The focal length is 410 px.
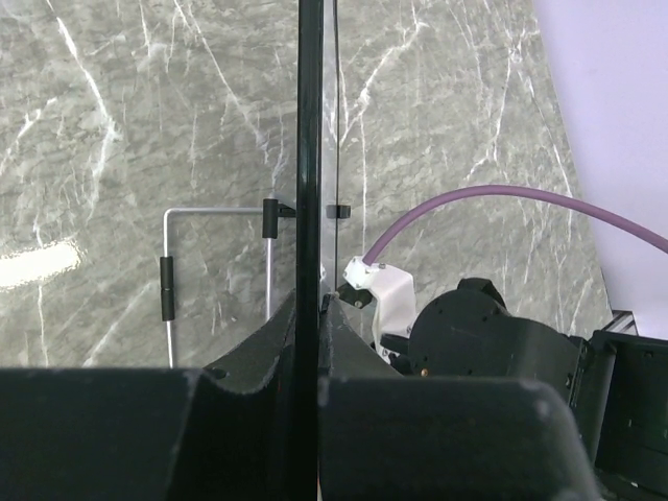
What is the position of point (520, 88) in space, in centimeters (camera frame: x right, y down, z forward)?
(27.5, -24.2, 59.3)

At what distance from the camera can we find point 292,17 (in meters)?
0.421

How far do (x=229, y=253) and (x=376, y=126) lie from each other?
0.728ft

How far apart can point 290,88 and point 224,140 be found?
9.2 cm

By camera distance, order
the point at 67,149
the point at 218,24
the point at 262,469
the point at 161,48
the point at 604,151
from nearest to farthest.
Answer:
the point at 262,469
the point at 67,149
the point at 161,48
the point at 218,24
the point at 604,151

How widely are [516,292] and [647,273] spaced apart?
278 mm

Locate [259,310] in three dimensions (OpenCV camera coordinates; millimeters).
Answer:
(-69, 54, 387)

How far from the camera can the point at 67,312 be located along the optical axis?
314mm

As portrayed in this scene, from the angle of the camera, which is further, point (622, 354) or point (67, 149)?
point (67, 149)

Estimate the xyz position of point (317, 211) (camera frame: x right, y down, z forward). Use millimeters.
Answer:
(-4, -10, 99)

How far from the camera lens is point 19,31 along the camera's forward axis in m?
0.309

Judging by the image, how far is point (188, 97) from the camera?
366 mm

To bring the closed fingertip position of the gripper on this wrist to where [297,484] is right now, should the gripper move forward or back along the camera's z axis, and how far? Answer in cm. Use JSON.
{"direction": "back", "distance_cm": 6.0}

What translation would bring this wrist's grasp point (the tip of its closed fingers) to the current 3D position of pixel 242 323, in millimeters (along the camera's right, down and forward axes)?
(-77, 47, 229)

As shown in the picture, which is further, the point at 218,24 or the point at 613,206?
the point at 613,206

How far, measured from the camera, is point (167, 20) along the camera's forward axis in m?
0.361

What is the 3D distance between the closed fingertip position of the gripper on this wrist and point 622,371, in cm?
17.3

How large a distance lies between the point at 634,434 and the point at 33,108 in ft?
1.443

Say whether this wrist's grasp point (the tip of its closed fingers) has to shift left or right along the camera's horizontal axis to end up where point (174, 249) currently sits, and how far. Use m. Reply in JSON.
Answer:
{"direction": "left", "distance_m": 0.131}

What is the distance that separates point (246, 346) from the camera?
0.310 ft

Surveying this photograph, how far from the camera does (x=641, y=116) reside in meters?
0.596

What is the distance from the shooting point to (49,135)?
314mm

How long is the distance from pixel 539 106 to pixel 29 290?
0.670 metres

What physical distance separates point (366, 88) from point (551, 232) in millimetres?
361

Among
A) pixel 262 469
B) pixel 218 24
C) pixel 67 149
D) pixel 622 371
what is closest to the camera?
pixel 262 469

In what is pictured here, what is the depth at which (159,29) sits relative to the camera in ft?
1.171
